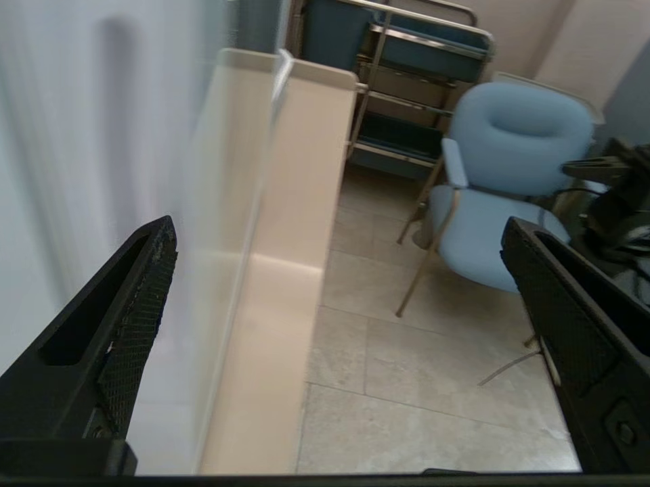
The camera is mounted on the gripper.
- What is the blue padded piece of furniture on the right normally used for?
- Sitting on
- i need the depth for the spot at pixel (436,363)
- Roughly 5.4 feet
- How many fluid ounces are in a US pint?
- 16 fluid ounces
- what is distance between the spot at pixel (607,262) and the metal rack seen at (405,81)
- Roughly 5.4 feet
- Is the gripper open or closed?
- Open
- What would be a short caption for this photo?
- Gripper view of a room with a blue chair
